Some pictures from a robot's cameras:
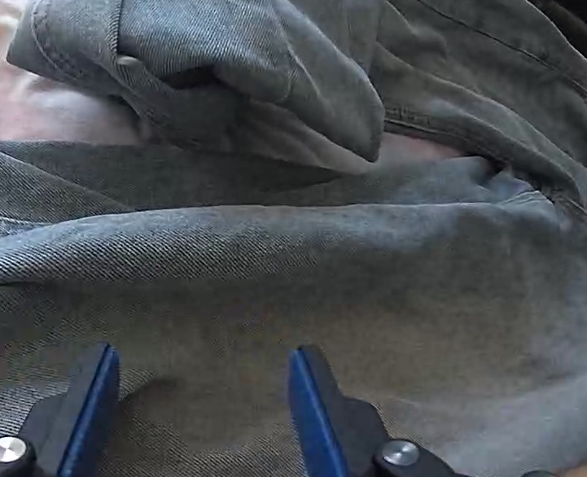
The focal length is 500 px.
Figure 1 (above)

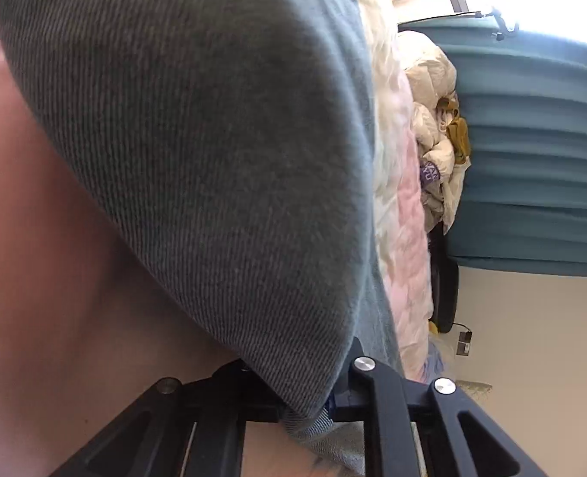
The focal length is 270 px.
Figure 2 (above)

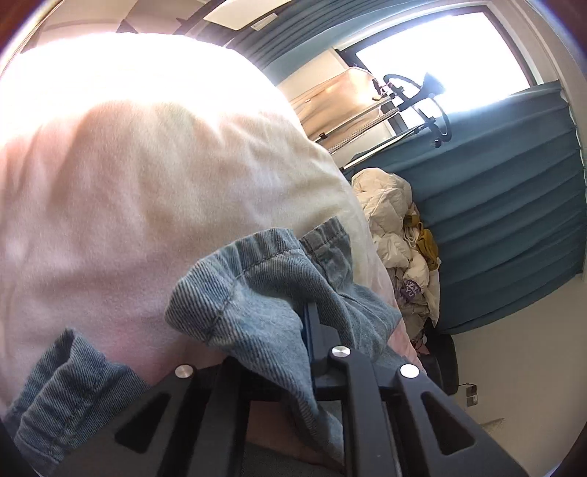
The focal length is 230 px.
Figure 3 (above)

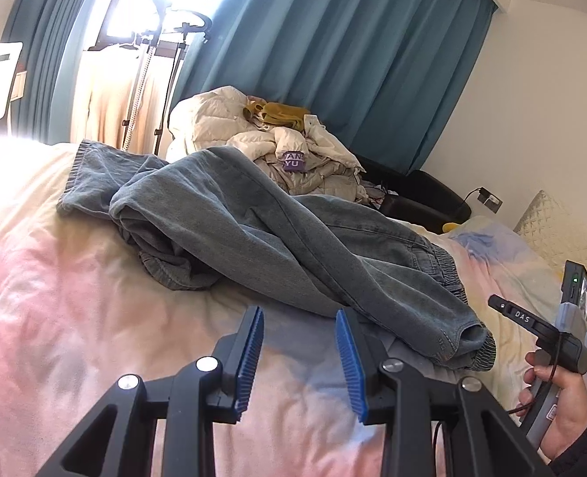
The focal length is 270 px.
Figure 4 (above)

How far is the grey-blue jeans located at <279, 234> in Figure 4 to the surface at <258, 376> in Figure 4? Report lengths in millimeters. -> Around 191 millimeters.
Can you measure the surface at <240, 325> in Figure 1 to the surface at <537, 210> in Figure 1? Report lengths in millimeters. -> Around 227 millimeters.
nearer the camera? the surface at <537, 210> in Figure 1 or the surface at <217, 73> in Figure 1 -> The surface at <217, 73> in Figure 1.
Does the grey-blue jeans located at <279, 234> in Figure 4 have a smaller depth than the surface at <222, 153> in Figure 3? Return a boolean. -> False
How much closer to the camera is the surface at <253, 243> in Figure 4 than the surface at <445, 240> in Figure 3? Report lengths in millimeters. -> 886 millimeters.
